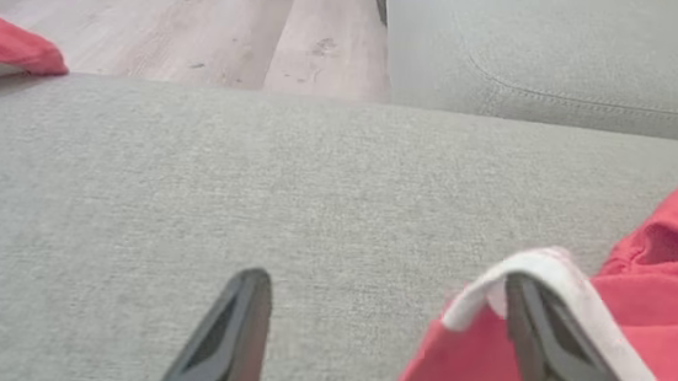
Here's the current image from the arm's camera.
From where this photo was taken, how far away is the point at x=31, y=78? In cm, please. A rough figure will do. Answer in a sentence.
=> Looking through the camera, the point at x=31, y=78 is about 38 cm away.
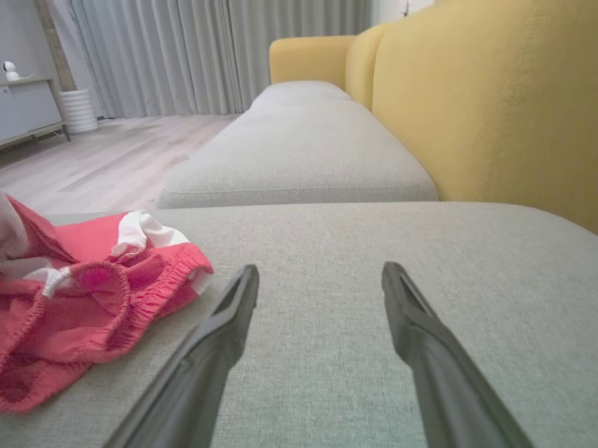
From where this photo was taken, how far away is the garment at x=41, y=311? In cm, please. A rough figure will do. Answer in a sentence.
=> Looking through the camera, the garment at x=41, y=311 is about 18 cm away.
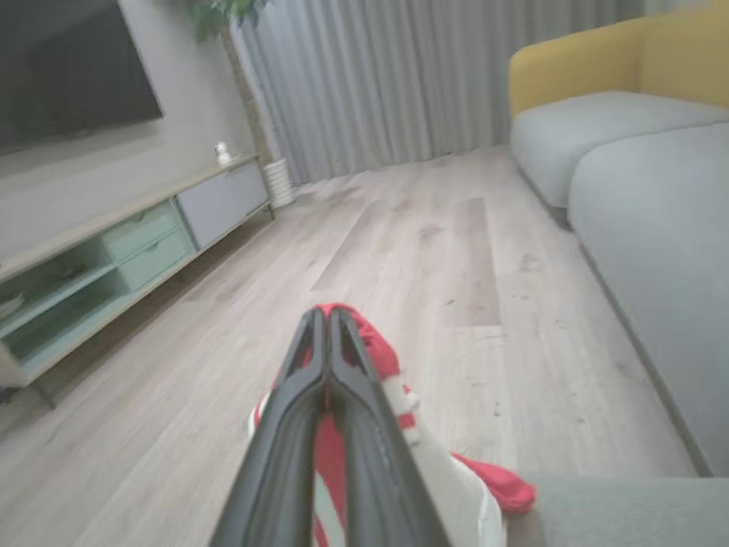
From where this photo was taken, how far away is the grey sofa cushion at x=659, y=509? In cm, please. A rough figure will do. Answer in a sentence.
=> Looking through the camera, the grey sofa cushion at x=659, y=509 is about 29 cm away.
